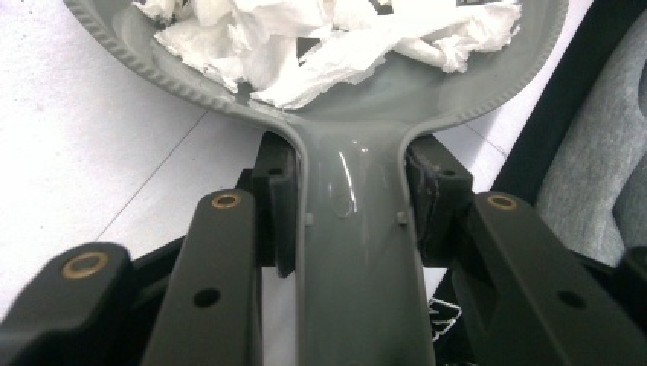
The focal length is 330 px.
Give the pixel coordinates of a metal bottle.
I can't find the metal bottle in this picture.
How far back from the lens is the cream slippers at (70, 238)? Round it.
I'd need a view that shows the cream slippers, and this one doesn't.
